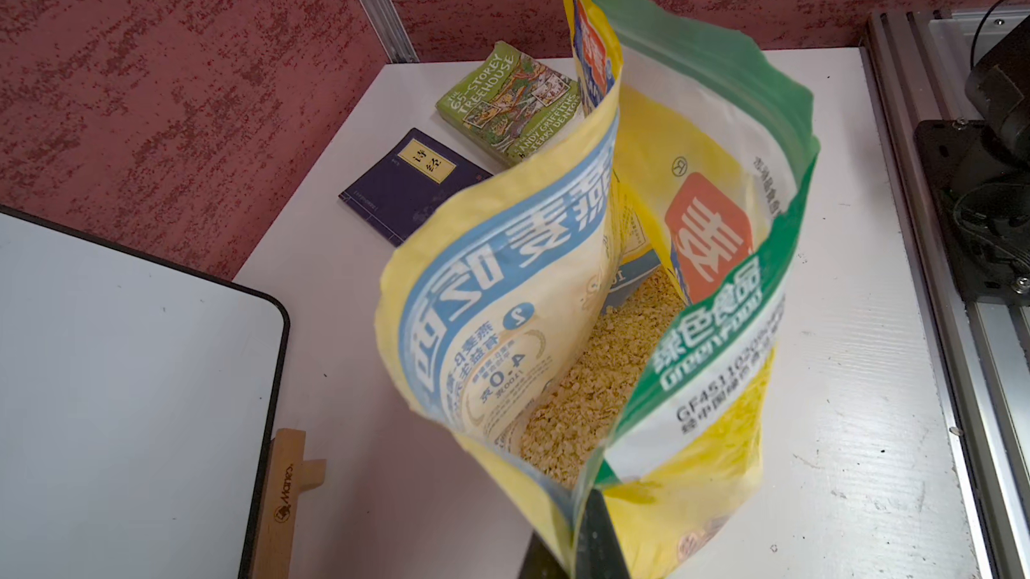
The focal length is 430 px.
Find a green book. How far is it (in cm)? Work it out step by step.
Position in the image: (515, 101)
Opposite edges: (474, 140), (547, 67)
Size in the image = sqrt((547 - 474)^2 + (140 - 67)^2) = 103 px
True size ≈ 13.4 cm
Depth = focal length * true size / size in the image = 430 * 13.4 / 103 = 55.9 cm
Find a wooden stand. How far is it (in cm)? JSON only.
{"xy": [294, 475], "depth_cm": 31.5}
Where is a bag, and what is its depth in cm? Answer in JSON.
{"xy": [469, 332], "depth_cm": 12.4}
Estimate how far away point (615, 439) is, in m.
0.087
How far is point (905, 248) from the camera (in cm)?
39.1
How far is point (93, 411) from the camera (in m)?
0.262
